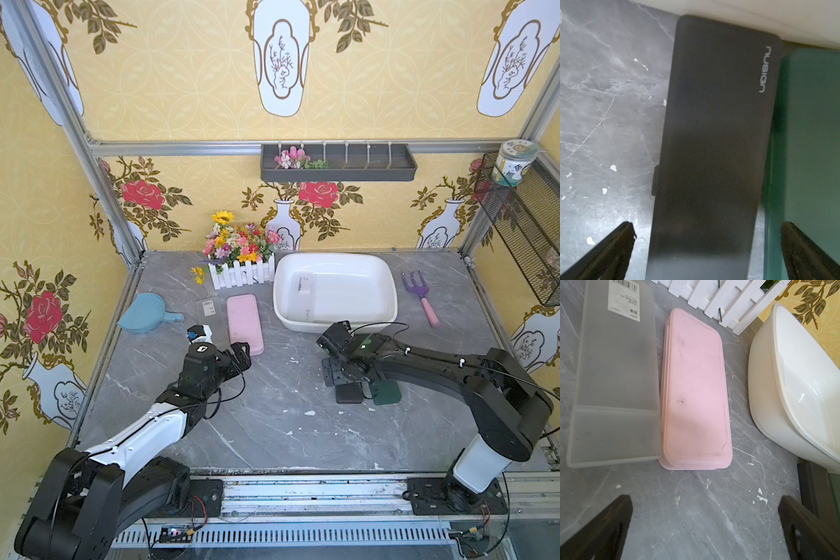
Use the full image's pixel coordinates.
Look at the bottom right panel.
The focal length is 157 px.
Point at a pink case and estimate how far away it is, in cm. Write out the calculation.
Position in the image: (696, 389)
Edges: (695, 469), (699, 319)
Size in the image = √((699 - 695)² + (469 - 319)²) = 150 px
Real size ≈ 19.9 cm
Depth = focal length × real size / size in the image = 157 × 19.9 / 150 = 20.8 cm
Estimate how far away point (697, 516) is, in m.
0.175
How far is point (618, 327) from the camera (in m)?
0.163
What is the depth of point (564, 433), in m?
0.134
